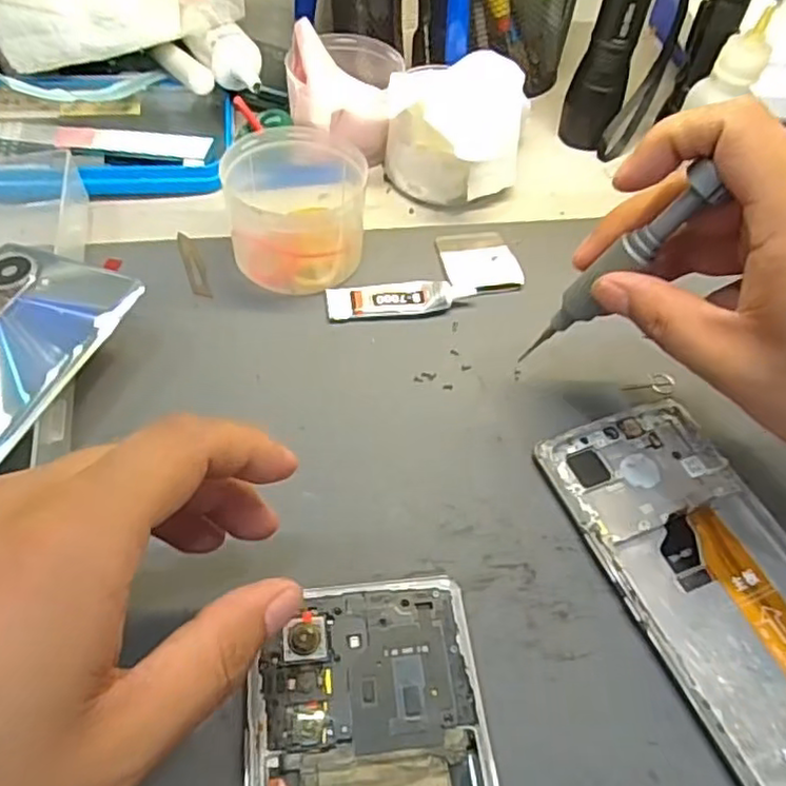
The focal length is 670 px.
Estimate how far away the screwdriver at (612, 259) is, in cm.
24.9
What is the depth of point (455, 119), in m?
0.34
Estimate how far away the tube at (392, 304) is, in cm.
31.3
